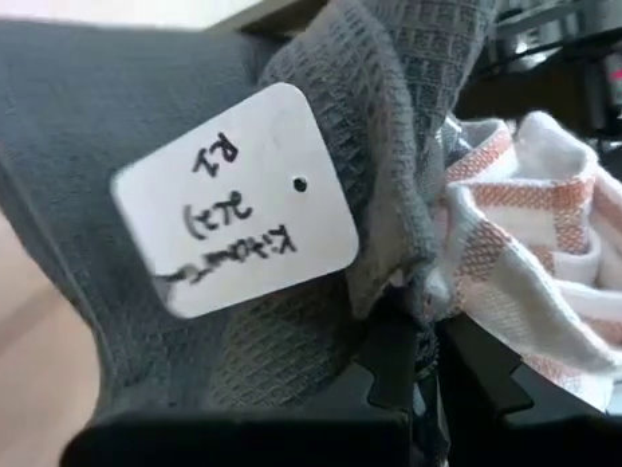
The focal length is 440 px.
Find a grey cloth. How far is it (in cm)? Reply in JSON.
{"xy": [389, 78], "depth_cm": 8.9}
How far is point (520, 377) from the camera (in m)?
0.07
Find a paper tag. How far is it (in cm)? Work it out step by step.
Pixel: (231, 200)
Edge pixels: (199, 126), (276, 290)
Apparent size = √((276 − 199)² + (290 − 126)²) = 181 px
Real size ≈ 3.8 cm
Distance = focal length × real size / apparent size = 440 × 3.8 / 181 = 9.2 cm
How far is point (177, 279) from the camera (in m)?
0.10
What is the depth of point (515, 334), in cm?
9.5
